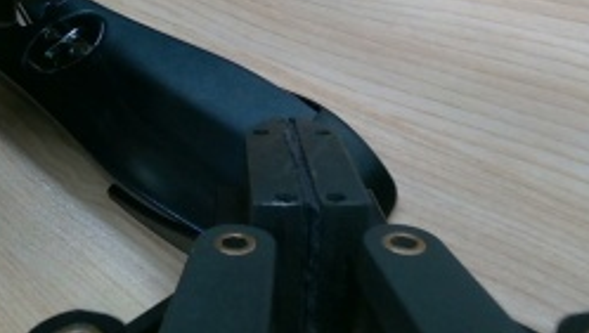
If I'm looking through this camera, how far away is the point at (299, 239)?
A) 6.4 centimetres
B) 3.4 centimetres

A)

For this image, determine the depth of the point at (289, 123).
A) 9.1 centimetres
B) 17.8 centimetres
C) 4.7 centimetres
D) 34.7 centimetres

A)

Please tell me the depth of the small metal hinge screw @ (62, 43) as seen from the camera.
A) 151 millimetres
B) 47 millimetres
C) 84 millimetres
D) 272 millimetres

A)

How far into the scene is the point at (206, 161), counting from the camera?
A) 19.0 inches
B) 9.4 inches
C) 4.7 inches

C)

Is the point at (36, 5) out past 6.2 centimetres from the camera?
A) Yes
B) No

A)

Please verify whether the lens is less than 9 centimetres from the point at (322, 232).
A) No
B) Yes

B)

